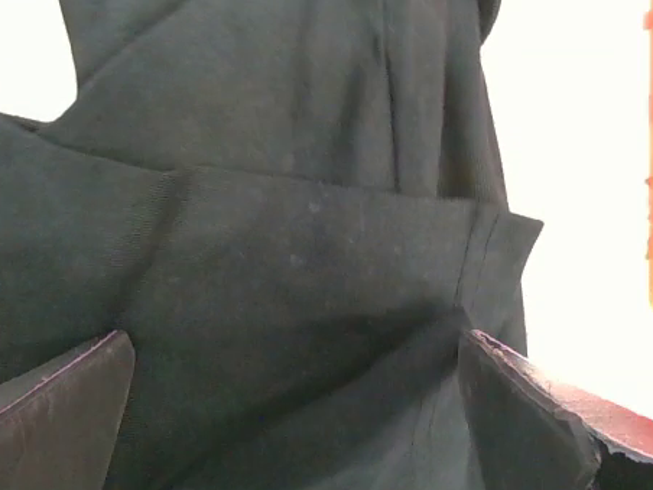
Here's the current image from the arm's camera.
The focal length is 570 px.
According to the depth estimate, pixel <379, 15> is 16 centimeters from the camera.
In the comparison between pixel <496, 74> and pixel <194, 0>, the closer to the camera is pixel <194, 0>.
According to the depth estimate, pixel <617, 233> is 22 centimeters from the camera.
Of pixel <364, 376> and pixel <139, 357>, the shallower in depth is pixel <139, 357>.
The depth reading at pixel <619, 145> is 21 centimeters.
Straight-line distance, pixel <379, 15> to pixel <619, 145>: 11 centimeters.
